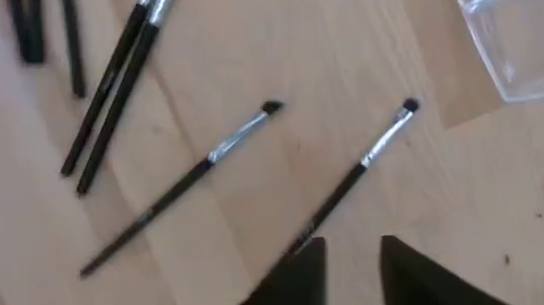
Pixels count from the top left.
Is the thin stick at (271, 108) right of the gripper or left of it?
left
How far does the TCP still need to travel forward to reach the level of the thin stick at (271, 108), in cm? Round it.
11 centimeters
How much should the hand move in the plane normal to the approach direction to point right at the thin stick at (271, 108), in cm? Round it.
4 centimeters left, then 3 centimeters up
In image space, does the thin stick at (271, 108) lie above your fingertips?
yes
